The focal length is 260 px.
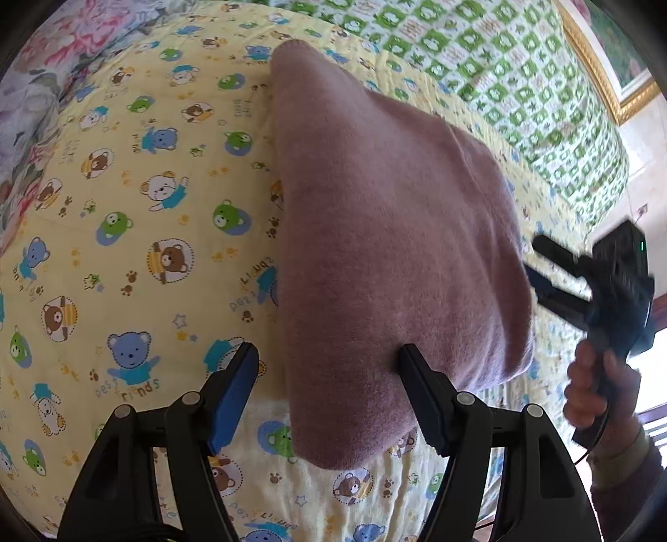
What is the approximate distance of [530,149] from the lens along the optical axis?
0.41m

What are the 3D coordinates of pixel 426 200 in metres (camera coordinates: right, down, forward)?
(0.062, -0.052, 0.155)

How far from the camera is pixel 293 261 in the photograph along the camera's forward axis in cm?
12.4

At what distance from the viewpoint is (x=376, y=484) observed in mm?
142

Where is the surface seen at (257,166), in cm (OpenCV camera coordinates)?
(-5.8, -8.9, 18.5)

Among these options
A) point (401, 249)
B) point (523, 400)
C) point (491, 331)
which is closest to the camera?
point (401, 249)

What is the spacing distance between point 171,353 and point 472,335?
18.5 centimetres

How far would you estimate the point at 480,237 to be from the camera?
173 mm

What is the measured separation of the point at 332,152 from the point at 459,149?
0.465ft

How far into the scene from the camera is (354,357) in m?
0.11

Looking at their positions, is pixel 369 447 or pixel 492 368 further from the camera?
pixel 492 368

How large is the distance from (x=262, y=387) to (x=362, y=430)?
0.219ft

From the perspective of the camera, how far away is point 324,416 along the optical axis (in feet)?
0.34

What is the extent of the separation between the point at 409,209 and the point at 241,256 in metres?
0.11

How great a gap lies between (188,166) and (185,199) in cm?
3.1

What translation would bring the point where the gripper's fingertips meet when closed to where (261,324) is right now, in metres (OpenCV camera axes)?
(-0.042, -0.007, 0.023)

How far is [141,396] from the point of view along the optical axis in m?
0.11

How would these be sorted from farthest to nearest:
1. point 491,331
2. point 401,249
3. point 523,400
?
1. point 523,400
2. point 491,331
3. point 401,249

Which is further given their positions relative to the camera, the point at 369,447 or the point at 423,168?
the point at 423,168

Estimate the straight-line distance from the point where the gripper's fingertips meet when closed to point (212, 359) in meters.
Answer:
0.07

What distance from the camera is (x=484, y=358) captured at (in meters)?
0.15

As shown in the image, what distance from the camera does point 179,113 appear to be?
0.537 feet

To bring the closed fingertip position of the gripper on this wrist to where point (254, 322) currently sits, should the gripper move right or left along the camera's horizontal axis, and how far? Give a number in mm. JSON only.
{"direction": "left", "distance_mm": 46}

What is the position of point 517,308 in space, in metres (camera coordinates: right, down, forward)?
(0.157, 0.024, 0.173)

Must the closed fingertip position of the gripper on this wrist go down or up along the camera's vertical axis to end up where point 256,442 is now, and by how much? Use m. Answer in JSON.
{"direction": "down", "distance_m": 0.061}

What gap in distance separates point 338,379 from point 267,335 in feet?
0.21

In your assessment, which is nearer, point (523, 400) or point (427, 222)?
point (427, 222)
